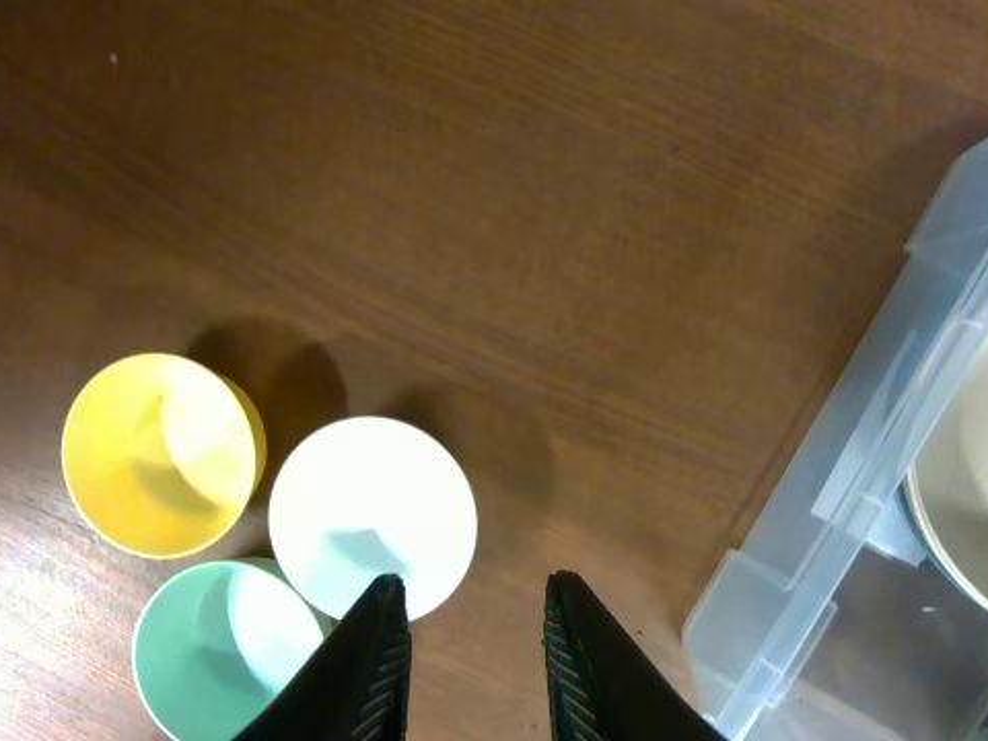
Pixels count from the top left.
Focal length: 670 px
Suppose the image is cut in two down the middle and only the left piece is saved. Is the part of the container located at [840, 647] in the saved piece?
no

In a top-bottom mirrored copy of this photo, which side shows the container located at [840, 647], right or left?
right

